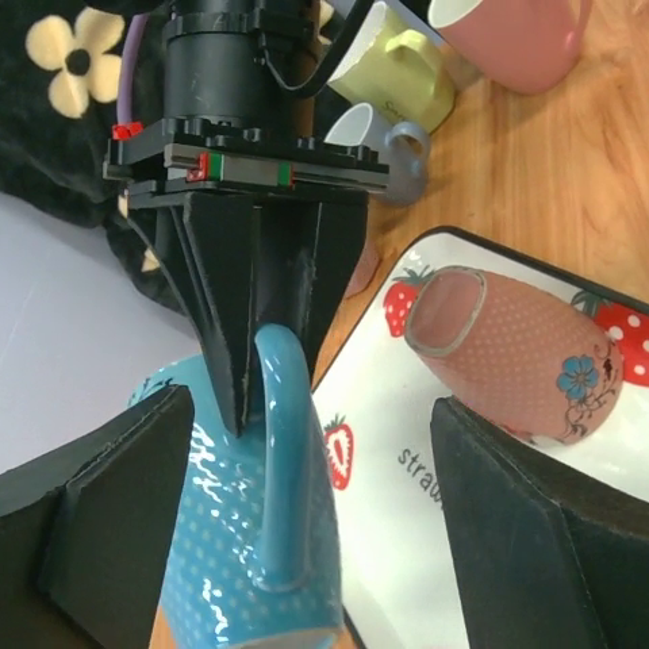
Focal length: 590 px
Q1. For a person standing where the camera is and facing the same way, which hand, left or right, is nearer to the pink mug at x=517, y=37?
A1. right

Q2. If this were one lens of a stereo pair, which would show the smaller disparity between left and right images: the pink mug at x=517, y=37 or the blue mug at x=250, y=591?
A2. the pink mug

Q3. If the image gets a direction arrow showing which way the gripper must move to reach the pink mug at x=517, y=37, does it point left or right?
A3. right

Q4. Which of the blue mug at x=250, y=591 or the pink mug at x=517, y=37 could a straight wire from the camera reach only using the longer length?
A4. the pink mug

